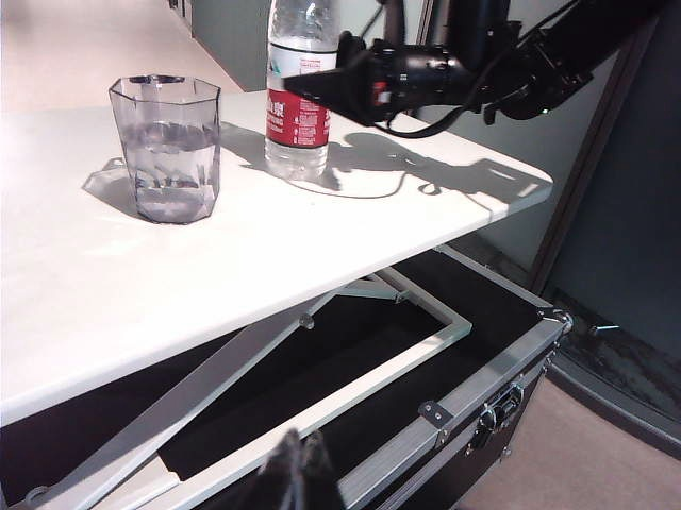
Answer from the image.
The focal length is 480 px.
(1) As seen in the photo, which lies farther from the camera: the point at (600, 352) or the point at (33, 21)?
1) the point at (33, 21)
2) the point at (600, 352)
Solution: 1
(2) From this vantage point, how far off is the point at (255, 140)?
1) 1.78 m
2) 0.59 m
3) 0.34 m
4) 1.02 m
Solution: 2
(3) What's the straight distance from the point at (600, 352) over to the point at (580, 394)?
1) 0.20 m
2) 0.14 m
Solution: 2
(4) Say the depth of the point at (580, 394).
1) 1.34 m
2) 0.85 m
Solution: 1
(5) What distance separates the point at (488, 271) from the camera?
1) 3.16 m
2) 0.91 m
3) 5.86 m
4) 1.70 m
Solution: 2
